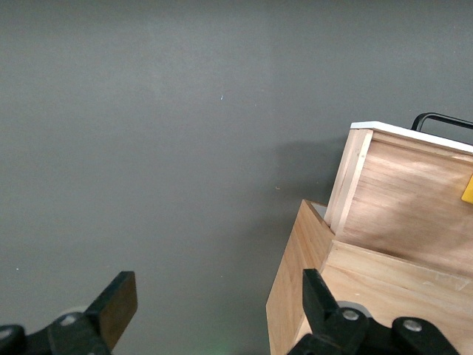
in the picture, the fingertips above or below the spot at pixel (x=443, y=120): Below.
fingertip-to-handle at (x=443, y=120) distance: 40cm.
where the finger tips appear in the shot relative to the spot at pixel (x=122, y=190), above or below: Below.
